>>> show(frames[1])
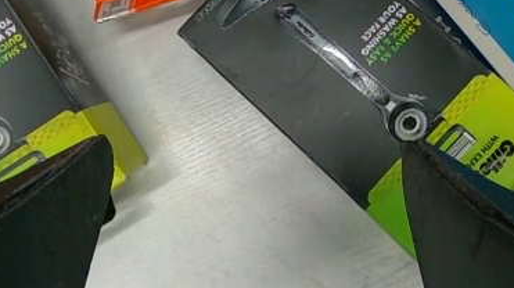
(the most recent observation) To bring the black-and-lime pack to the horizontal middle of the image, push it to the left.
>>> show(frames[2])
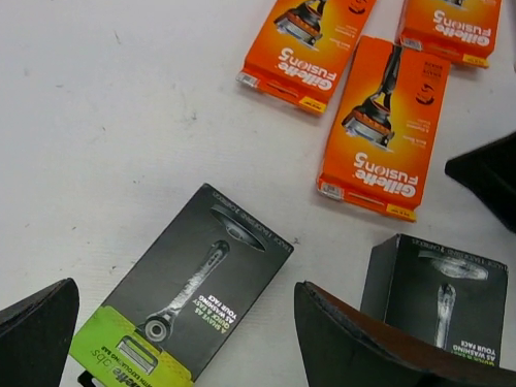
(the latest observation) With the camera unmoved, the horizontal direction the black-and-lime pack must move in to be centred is right.
